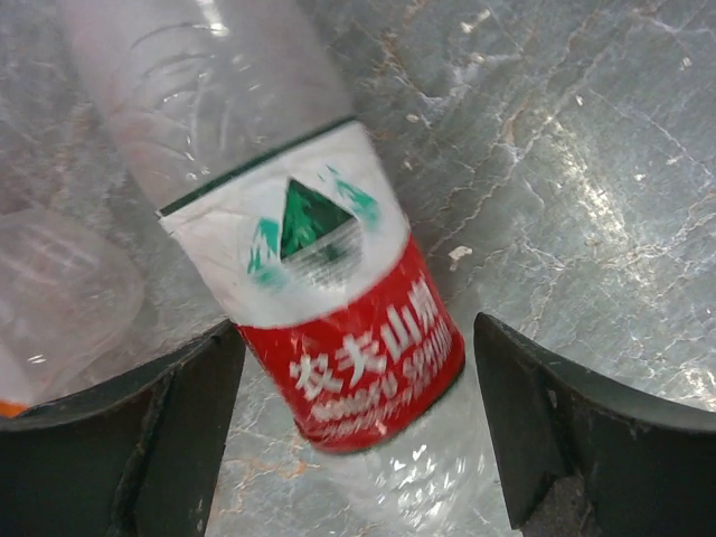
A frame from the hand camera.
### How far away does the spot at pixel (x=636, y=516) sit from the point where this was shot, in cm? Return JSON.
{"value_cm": 6.5}

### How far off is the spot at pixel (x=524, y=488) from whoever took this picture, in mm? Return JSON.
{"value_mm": 105}

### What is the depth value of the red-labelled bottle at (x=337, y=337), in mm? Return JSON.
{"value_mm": 112}

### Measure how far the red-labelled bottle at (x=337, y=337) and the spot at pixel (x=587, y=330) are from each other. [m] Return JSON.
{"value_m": 0.108}

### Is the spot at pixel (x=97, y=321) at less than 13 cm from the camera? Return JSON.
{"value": false}

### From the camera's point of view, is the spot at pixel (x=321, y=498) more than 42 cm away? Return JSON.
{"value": false}

